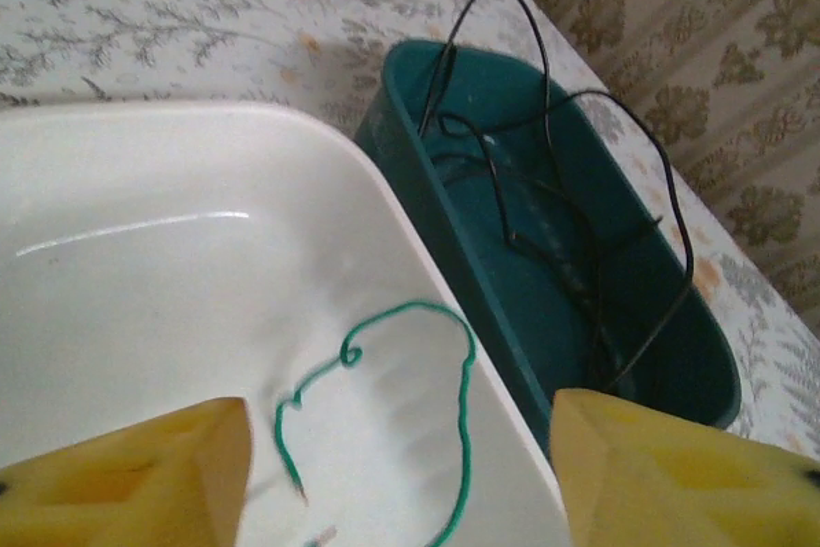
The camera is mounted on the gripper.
jaw tip to the white tray at (113, 293) distance (millimeters) = 158
